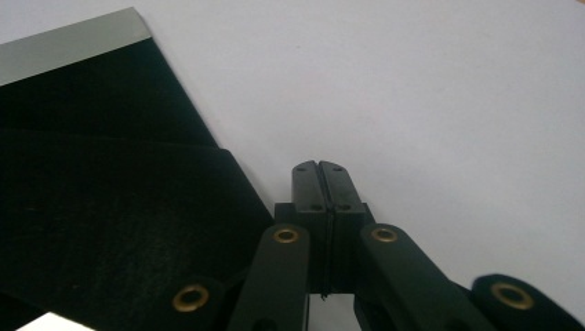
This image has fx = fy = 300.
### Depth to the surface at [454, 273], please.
4.1 in

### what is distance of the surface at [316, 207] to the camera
3.0 in

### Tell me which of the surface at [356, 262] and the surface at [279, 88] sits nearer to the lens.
The surface at [356, 262]

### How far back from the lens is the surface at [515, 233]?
4.4 in

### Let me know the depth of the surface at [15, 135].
3.9 in

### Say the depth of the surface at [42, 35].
5.8 in

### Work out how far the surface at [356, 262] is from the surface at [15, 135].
4.6 in

